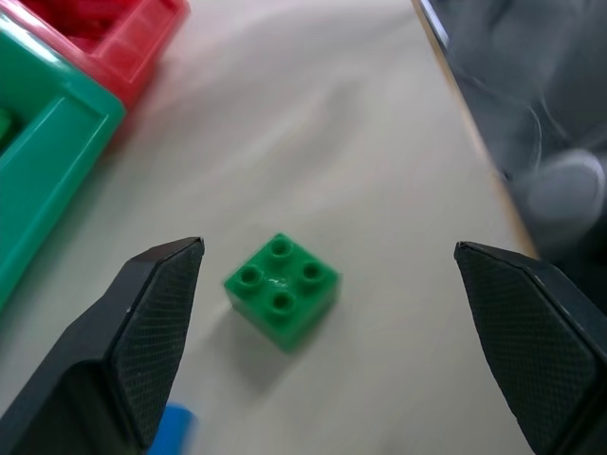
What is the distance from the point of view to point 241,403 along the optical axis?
5.07 inches

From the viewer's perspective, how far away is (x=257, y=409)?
0.419 ft

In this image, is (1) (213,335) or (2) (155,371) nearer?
(2) (155,371)

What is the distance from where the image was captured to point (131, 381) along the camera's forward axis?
61mm

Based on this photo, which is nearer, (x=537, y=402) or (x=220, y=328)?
(x=537, y=402)

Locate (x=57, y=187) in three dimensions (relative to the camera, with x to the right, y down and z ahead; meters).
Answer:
(-0.107, -0.018, 0.162)

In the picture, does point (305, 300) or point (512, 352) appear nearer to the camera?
point (512, 352)

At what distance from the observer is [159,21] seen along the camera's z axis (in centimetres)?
24.9

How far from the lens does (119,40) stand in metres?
0.218

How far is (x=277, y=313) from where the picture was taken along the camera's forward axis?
0.432 ft

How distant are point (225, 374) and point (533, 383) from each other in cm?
10.0

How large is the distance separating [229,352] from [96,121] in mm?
135

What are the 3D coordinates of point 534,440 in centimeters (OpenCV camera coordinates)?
(4.3, 3.9, 6.8)

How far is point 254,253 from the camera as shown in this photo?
6.42 inches

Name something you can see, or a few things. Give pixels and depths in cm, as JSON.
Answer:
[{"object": "green block", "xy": [282, 289], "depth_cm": 13.9}]

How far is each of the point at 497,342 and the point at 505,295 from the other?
11mm

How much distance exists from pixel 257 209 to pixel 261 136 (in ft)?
0.188

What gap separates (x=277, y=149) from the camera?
210mm
